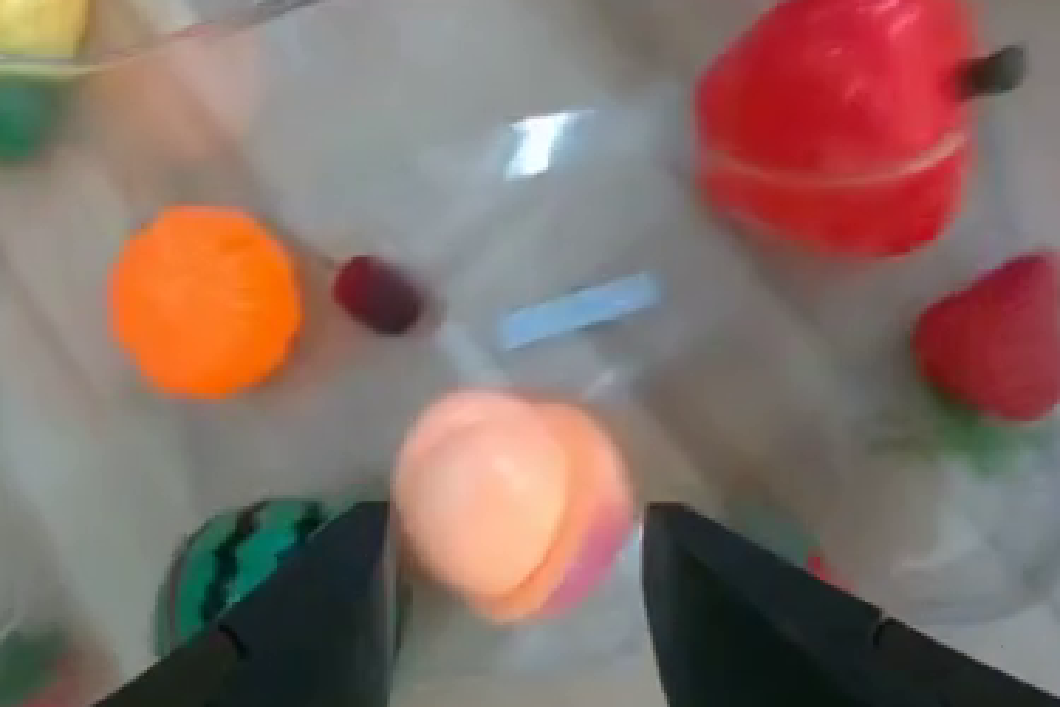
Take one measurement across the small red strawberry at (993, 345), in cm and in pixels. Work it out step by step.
Actual span ≈ 3.2 cm
Edge pixels: (986, 275), (1001, 421)
Span in pixels = √((1001 − 986)² + (421 − 275)²) = 147 px
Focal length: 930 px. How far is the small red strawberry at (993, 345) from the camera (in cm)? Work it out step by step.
Distance = focal length × actual span ÷ span in pixels = 930 × 3.2 ÷ 147 = 20.2 cm
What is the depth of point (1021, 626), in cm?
21.7
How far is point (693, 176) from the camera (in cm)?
23.8
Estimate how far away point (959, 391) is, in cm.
20.2
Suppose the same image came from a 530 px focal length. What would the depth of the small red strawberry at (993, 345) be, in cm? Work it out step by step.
Distance = focal length × actual span ÷ span in pixels = 530 × 3.2 ÷ 147 = 11.5 cm
